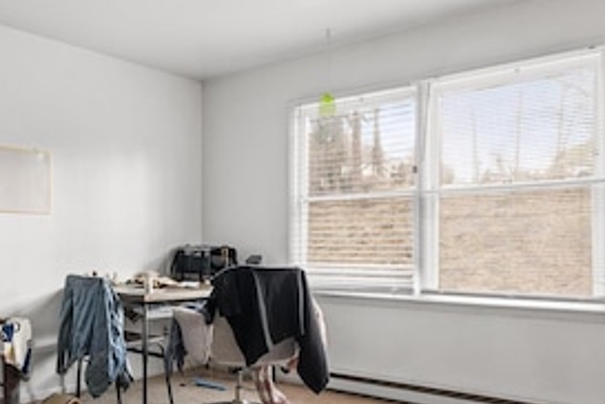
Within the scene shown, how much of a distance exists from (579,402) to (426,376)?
88cm

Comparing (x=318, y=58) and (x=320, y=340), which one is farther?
(x=318, y=58)

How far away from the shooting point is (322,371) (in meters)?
3.40

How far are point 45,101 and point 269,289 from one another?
2.22m

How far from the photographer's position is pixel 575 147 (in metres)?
4.10

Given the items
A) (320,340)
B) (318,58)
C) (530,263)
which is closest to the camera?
(320,340)

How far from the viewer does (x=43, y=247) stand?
13.1 ft

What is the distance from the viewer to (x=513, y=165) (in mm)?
4260

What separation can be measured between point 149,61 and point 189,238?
1.61 meters

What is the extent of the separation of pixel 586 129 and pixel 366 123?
140cm

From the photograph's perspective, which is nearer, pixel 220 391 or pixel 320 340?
pixel 320 340

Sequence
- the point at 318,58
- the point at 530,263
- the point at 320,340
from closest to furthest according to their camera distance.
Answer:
1. the point at 320,340
2. the point at 530,263
3. the point at 318,58

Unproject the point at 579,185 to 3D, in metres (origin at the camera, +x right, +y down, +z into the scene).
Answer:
(1.57, -0.07, 4.04)

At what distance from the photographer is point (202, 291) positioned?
420 cm

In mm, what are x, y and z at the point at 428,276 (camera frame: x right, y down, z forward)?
(836, 548, 4507)

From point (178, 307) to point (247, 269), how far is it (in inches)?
35.5

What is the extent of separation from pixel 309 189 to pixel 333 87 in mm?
822

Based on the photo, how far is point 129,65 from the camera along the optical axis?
487 centimetres

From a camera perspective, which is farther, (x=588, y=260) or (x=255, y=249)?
(x=255, y=249)

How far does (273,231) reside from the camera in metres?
5.13

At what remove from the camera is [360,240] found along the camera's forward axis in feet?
15.7

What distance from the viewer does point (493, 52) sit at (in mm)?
4343

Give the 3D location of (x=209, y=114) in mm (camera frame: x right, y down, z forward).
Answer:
(-912, -814, 5563)
